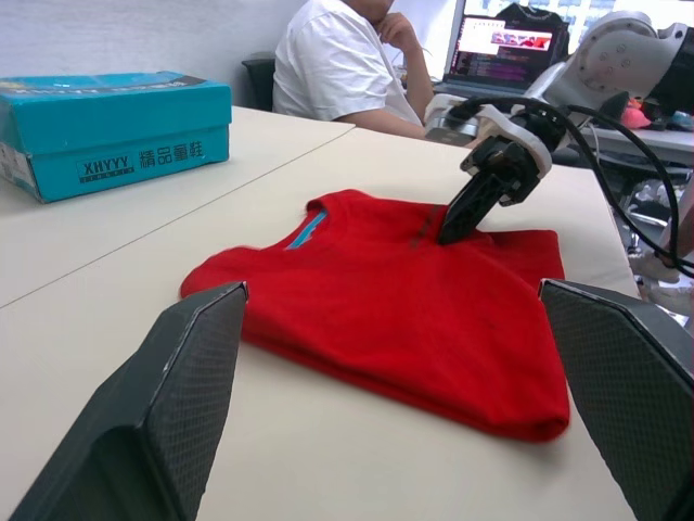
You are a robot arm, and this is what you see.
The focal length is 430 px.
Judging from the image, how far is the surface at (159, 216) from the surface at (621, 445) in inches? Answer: 15.3 inches
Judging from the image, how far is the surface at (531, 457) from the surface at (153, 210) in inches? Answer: 14.3 inches
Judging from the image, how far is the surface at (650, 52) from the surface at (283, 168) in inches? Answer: 15.1 inches
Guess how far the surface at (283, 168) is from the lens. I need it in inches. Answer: 21.3 inches
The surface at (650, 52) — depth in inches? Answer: 13.1 inches
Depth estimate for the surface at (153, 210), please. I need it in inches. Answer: 15.7 inches
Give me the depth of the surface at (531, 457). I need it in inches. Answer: 7.7 inches
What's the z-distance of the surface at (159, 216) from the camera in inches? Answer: 15.2 inches
